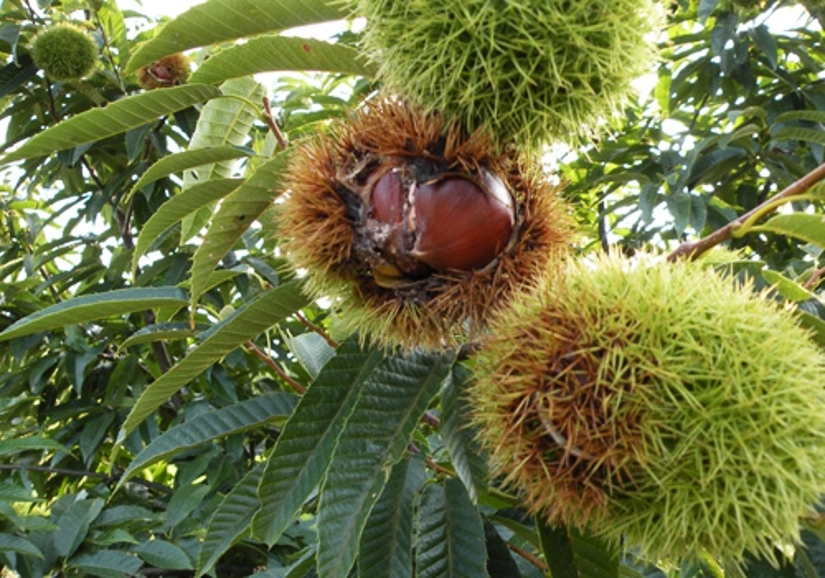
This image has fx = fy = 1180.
Query: Tell me which of the green leaf at [312, 438] and the surface at [680, 400] is more distant from the lens.
Result: green leaf at [312, 438]
Query: Let me know whether the shiny chestnut shell at [461, 225] is farther from the camera than 800 mm.
Result: no
Query: Estimate how far from the lens the spiky husk at [438, 293] is. Measure in mm.
Result: 340
